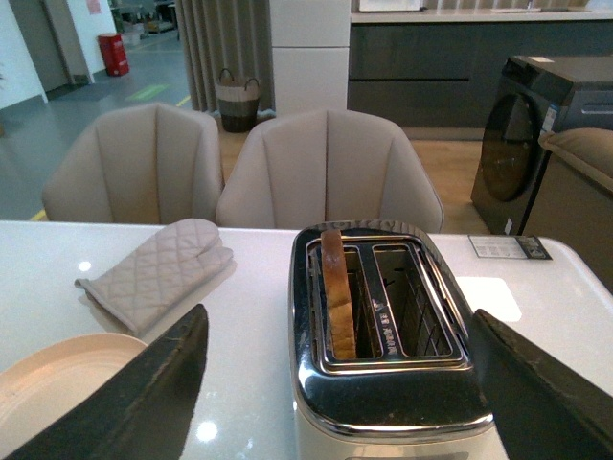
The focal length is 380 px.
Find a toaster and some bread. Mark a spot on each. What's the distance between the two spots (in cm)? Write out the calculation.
Toaster: at (387, 379), depth: about 26.7 cm
Bread: at (336, 292), depth: about 31.4 cm
Difference in the image plane: about 6.3 cm
Depth difference = 31.4 - 26.7 = 4.7 cm
Straight-line distance = sqrt(difference in the image plane^2 + depth difference^2) = sqrt(6.3^2 + 4.7^2) = 7.9 cm
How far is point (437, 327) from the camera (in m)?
0.325
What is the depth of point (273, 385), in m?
0.483
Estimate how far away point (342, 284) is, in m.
0.320
